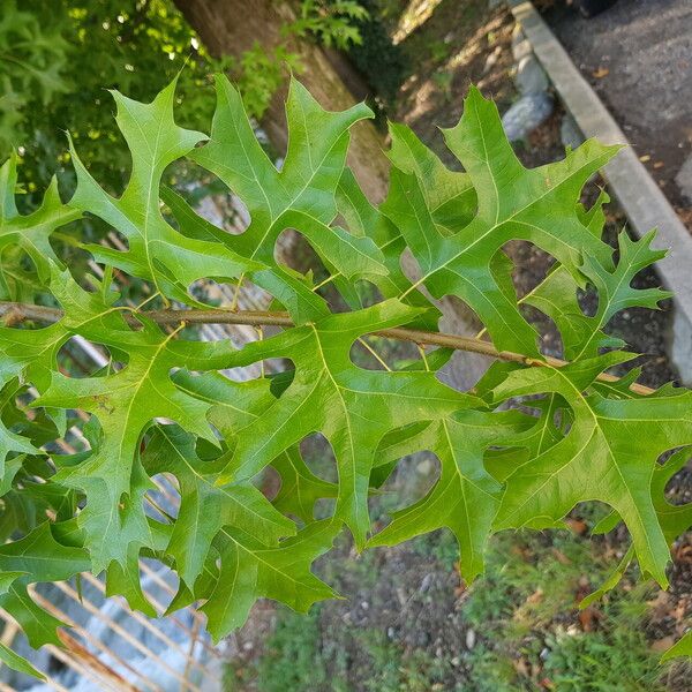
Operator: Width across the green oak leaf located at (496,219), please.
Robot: 104 mm.
